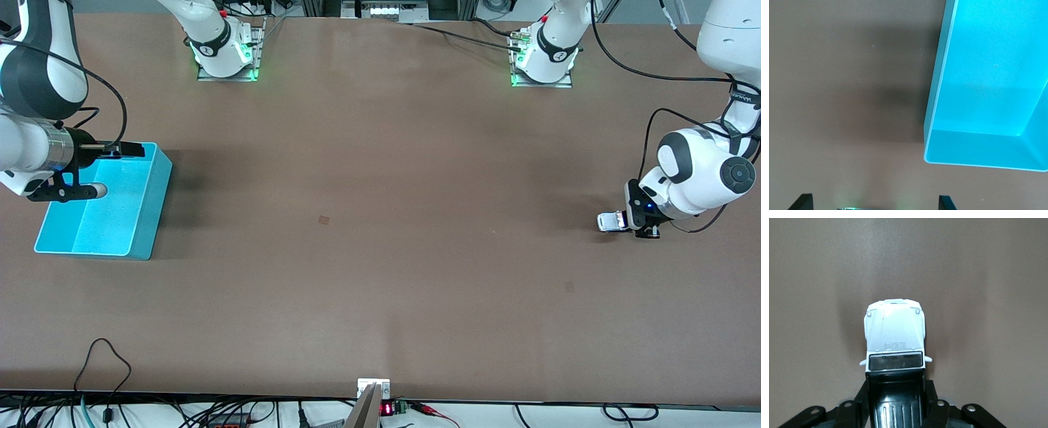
<question>need to line the fingers up with the bin @ (x=979, y=153), which way, left or right? Tell me briefly.</question>
<answer>My answer: right.</answer>
<question>Tell me whether the jaws would still fall short of the bin @ (x=979, y=153) once pushed 24in along their axis. (yes/no)</question>
<answer>no</answer>
